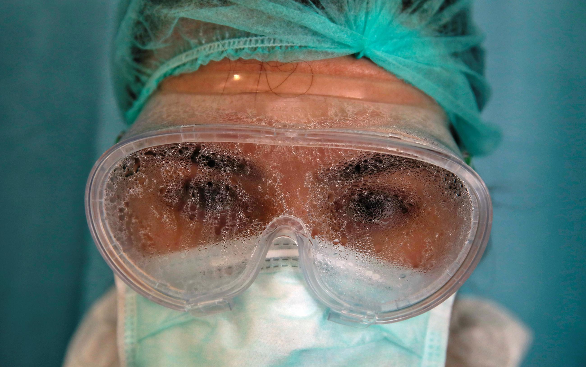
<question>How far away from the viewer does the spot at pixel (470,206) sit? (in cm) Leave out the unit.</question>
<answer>18.2</answer>
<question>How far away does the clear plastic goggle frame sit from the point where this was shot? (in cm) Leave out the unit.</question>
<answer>19.5</answer>
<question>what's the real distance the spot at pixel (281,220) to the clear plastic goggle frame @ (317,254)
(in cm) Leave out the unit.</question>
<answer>2.0</answer>
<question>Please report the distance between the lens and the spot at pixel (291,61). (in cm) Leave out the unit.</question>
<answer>18.5</answer>
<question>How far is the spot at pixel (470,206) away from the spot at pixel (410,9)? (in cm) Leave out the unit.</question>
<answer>7.9</answer>
